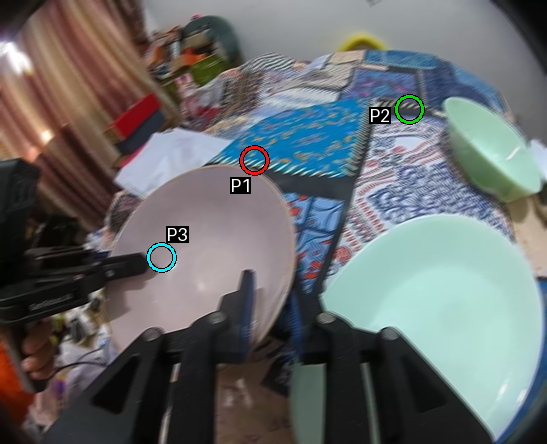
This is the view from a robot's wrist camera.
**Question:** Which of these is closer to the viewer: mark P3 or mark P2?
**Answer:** Mark P3

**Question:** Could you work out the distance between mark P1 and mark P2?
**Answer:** Approximately 22.7 cm

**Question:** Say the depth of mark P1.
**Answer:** Approximately 23.9 cm

